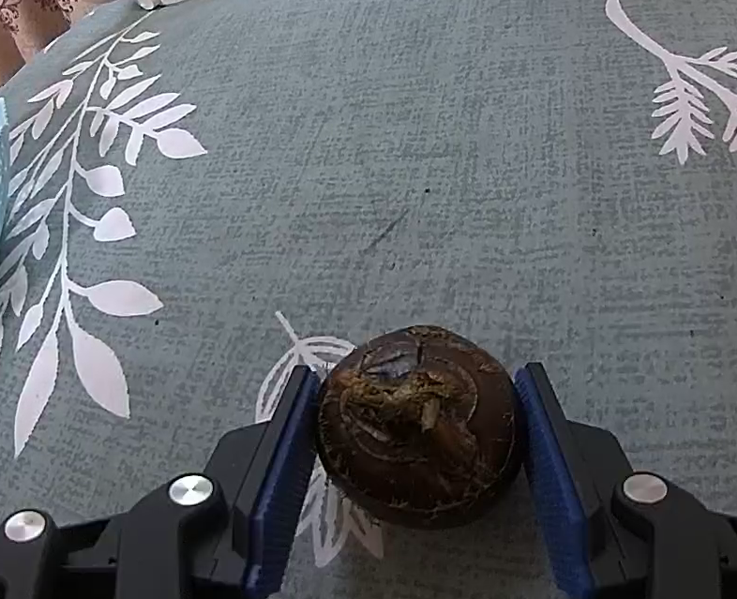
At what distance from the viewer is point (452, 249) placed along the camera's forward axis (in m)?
0.164

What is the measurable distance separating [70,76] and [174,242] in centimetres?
24.9

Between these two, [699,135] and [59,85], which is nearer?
[699,135]

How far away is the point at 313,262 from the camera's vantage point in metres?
0.179

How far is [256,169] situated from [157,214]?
0.148ft

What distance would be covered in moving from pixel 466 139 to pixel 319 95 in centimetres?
7.8

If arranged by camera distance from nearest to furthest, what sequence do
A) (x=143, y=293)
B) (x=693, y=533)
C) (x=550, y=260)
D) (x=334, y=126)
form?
(x=693, y=533), (x=550, y=260), (x=143, y=293), (x=334, y=126)

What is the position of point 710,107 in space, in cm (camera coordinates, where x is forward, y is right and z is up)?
(15.9, 11.3, 6.1)

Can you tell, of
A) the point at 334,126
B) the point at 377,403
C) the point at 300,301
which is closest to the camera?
the point at 377,403

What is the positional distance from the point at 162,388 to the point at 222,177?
93 mm

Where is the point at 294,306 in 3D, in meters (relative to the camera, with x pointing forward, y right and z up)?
(0.172, -0.022, -0.002)

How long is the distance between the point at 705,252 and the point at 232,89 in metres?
0.220

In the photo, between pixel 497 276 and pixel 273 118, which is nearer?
pixel 497 276

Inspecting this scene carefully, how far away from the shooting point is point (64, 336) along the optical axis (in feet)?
0.646

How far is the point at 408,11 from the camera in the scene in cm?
25.2

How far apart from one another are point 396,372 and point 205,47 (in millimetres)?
267

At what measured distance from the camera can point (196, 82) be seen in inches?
11.00

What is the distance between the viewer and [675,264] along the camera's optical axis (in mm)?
135

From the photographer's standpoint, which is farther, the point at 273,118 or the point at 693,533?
the point at 273,118

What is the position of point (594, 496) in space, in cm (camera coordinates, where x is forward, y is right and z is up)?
(7.7, 3.3, -3.0)

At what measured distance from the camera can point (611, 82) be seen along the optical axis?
0.181 metres

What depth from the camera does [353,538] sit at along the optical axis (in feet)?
0.407

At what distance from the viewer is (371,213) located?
184 millimetres
